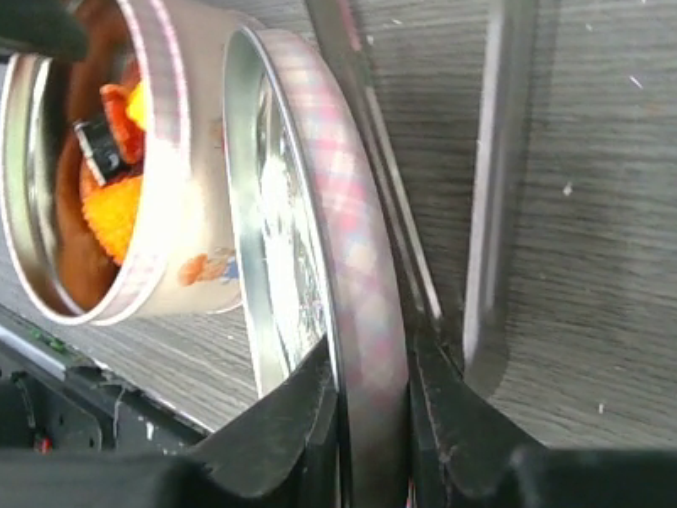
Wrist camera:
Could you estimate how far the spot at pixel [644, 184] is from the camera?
16.7 centimetres

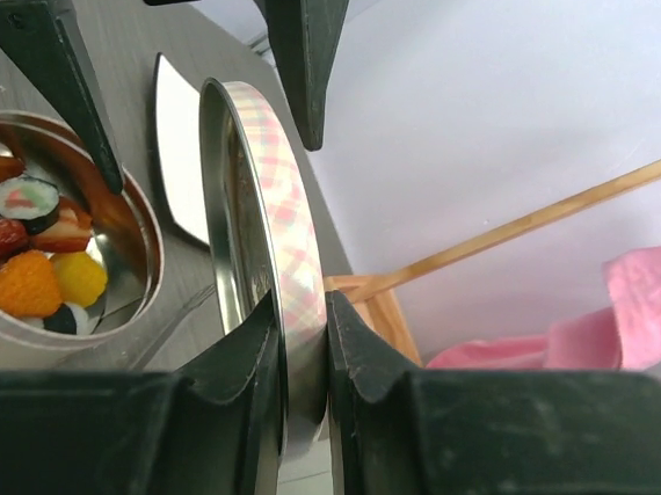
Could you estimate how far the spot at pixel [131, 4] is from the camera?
51.0 centimetres

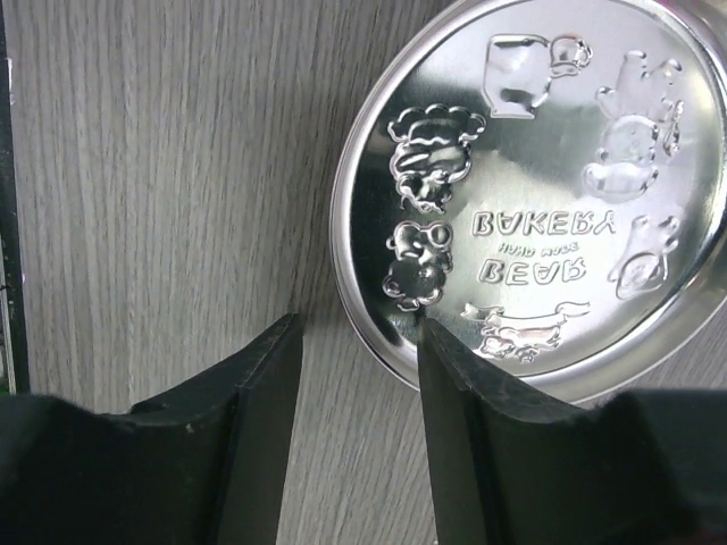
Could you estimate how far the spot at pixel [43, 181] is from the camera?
12.6 centimetres

